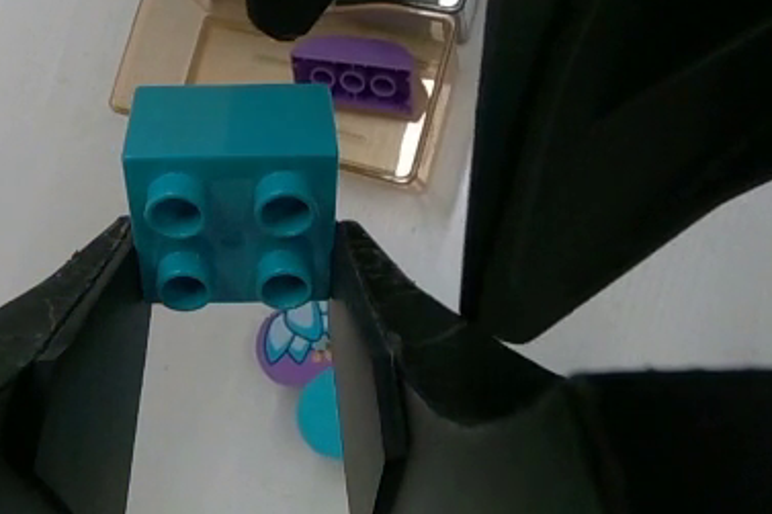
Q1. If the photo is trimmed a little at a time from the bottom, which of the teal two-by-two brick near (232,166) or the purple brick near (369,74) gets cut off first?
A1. the teal two-by-two brick

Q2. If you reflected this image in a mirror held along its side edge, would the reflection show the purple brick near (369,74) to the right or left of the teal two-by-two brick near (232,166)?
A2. left

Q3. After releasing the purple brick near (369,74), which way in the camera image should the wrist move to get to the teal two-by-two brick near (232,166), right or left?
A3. left

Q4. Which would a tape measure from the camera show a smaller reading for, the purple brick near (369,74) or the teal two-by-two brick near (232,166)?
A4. the teal two-by-two brick

